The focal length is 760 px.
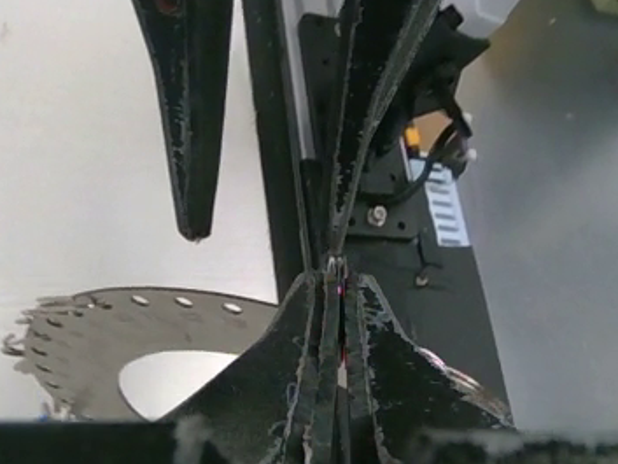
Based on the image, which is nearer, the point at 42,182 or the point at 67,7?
the point at 42,182

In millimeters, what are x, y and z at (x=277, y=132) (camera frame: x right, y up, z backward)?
(-22, 72, -547)

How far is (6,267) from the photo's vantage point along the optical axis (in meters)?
0.431

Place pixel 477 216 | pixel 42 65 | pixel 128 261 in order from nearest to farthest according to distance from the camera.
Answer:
pixel 128 261 < pixel 42 65 < pixel 477 216

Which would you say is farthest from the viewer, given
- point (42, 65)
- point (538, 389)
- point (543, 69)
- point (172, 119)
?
point (543, 69)

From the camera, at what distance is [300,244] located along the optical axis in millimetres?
512

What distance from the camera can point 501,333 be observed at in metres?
0.545

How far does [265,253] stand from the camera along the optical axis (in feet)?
1.635

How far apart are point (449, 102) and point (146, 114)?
0.207m

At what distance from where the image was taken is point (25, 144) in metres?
0.468

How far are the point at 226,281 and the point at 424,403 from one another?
0.401m

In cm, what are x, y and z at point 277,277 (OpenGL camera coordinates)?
(-2.0, -2.9, -49.3)

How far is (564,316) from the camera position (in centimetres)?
57.6

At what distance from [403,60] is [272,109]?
0.410 metres

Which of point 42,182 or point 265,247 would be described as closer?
point 42,182

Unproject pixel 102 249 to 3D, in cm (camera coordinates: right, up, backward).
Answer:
(-12.1, -1.0, -45.7)

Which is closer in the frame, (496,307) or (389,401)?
(389,401)

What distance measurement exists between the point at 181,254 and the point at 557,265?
303mm

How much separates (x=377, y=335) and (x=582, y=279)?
1.758 feet

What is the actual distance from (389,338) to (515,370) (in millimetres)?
456

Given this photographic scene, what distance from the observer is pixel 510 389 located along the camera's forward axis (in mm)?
526

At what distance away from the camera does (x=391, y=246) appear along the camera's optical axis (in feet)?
1.769

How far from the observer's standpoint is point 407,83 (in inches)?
19.67
